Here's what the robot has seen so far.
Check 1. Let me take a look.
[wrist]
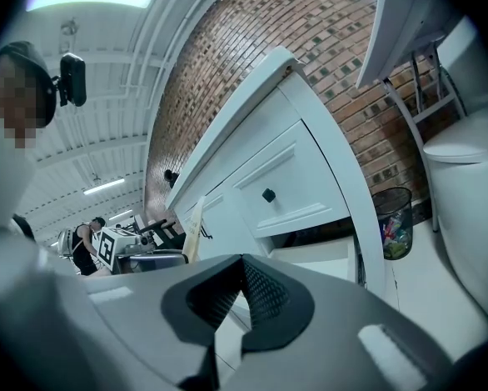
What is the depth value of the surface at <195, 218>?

192 millimeters

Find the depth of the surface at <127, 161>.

2601 millimeters

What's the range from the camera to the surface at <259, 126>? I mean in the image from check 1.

273 millimeters

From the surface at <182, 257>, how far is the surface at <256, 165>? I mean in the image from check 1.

258 millimeters

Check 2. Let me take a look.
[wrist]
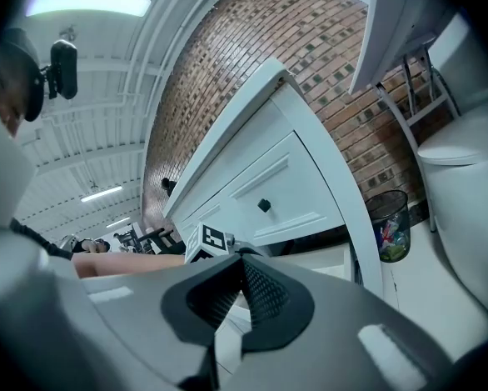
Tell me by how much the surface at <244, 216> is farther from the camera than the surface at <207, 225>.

126 millimeters

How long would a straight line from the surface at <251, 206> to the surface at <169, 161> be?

1724 millimeters

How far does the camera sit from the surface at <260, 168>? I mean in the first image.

304 millimeters

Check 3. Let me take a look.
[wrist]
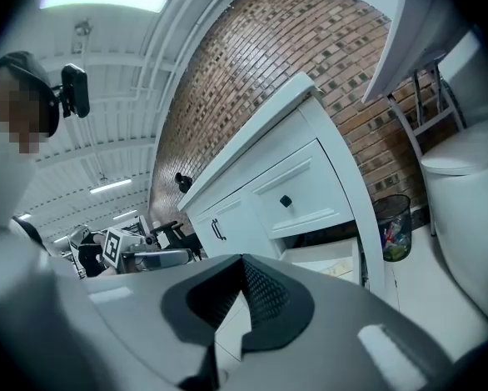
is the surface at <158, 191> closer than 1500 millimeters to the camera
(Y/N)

N

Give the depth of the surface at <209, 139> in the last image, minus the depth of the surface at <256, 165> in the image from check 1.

875 millimeters

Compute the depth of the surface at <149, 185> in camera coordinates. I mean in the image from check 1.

3120 millimeters

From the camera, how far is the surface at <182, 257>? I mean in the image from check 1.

180 millimeters

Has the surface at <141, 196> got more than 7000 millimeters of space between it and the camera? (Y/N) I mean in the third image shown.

N

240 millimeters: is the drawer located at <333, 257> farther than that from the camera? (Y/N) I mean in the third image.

Y

